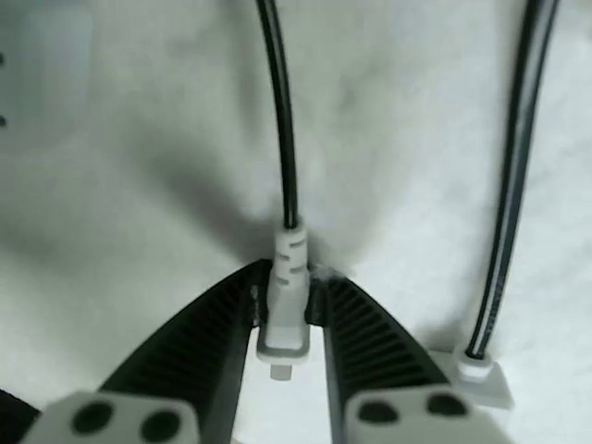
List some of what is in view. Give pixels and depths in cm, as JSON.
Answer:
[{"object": "small white plug", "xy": [284, 300], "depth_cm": 11.2}]

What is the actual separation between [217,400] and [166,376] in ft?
0.038

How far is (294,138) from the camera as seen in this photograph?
96 mm

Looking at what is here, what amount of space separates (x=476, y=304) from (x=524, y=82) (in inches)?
2.57

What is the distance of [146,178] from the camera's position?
0.106 metres

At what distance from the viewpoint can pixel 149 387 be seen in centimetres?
8.3

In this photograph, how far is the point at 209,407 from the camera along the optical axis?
8.1cm

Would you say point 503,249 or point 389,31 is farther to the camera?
point 503,249

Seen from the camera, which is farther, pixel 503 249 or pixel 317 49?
pixel 503 249

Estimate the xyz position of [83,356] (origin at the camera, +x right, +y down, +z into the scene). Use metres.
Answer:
(-0.081, 0.049, 0.153)

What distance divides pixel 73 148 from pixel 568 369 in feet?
0.528

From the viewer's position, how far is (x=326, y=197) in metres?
0.105

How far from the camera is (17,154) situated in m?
0.104

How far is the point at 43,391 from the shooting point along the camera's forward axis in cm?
16.9

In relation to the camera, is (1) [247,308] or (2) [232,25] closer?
(2) [232,25]

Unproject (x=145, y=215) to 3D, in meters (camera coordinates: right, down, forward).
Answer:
(-0.043, -0.002, 0.113)

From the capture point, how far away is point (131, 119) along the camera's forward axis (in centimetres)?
9.7

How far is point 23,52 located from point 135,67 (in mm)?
22
